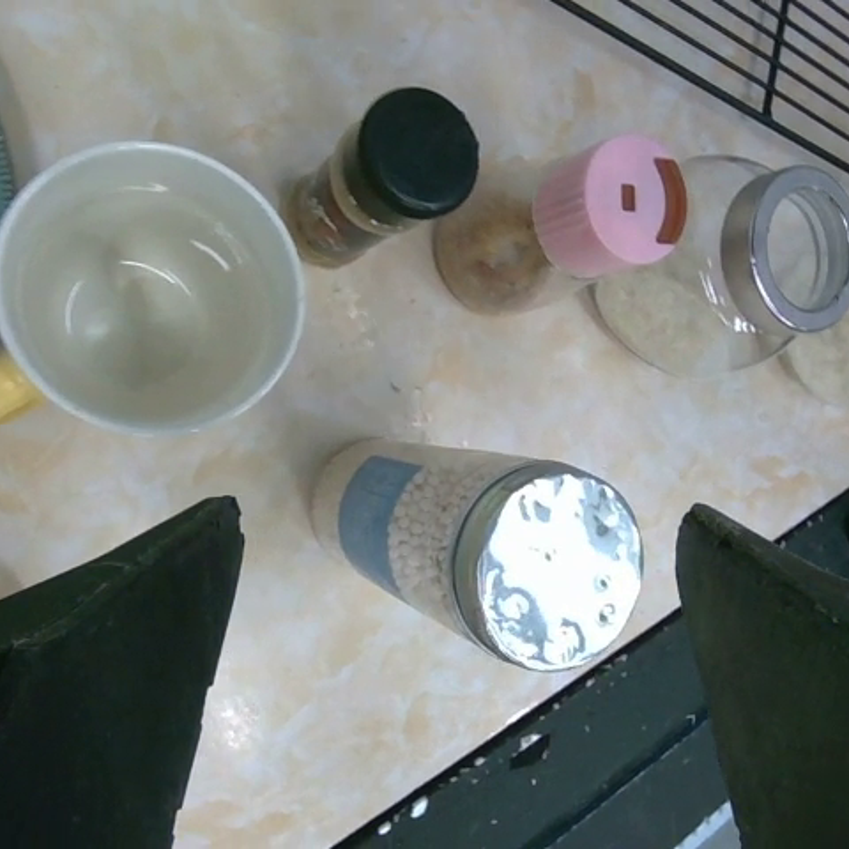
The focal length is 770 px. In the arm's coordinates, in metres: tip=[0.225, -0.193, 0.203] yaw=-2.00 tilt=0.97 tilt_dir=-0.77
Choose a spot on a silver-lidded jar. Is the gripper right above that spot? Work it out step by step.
Silver-lidded jar: at (487, 535)
Going straight down, the gripper lands at: (255, 480)
Error right in the picture ≈ 0.031 m
Error up in the picture ≈ -0.008 m
Picture right, in the arm's axes = (cos(yaw), sin(yaw)) = (cos(-2.00), sin(-2.00)) = (-0.416, -0.909)
Picture up, in the arm's axes = (-sin(yaw), cos(yaw)) = (0.909, -0.416)
Move = error right × picture right + error up × picture up = 0.031 × (-0.416, -0.909) + (-0.008) × (0.909, -0.416) = (-0.020, -0.025) m
Target = tip + move = (0.225, -0.193) + (-0.020, -0.025) = (0.205, -0.218) m
Distance to move = √((-0.020)² + (-0.025)²) = 0.032 m
Lined up (within 0.02 m)? 0.032 ≥ 0.02, so no
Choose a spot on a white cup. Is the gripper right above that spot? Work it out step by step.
White cup: at (149, 296)
Going straight down, the gripper lands at: (255, 480)
Error right in the picture ≈ -0.043 m
Error up in the picture ≈ 0.074 m
Picture right, in the arm's axes = (cos(yaw), sin(yaw)) = (cos(-2.00), sin(-2.00)) = (-0.416, -0.909)
Picture up, in the arm's axes = (-sin(yaw), cos(yaw)) = (0.909, -0.416)
Move = error right × picture right + error up × picture up = -0.043 × (-0.416, -0.909) + 0.074 × (0.909, -0.416) = (0.085, 0.008) m
Target = tip + move = (0.225, -0.193) + (0.085, 0.008) = (0.310, -0.185) m
Distance to move = √(0.085² + 0.008²) = 0.085 m
Lined up (within 0.02 m)? 0.085 ≥ 0.02, so no
